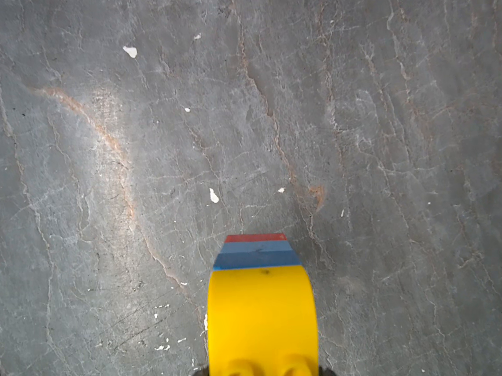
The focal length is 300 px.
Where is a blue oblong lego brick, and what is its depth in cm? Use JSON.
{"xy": [256, 259], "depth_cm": 11.1}
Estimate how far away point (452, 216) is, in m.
0.244
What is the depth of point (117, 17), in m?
0.217
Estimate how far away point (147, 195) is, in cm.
23.3
